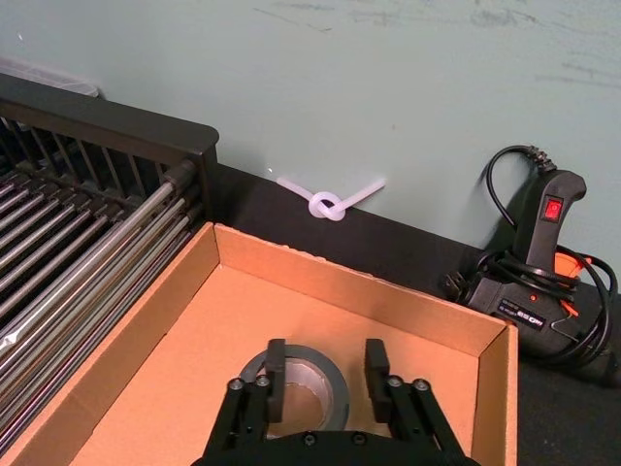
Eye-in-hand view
How far would I have to move to get from the silver tape near 310,387 to point 304,22 in a straight line?
=> ~23.1 centimeters
Would point 79,282 be farther from the viewpoint than point 423,331?
=> no
Along the viewing direction, how far away is the silver tape near 310,387?
=> ~22.1 centimeters
depth of point 343,337
=> ~25.1 centimeters
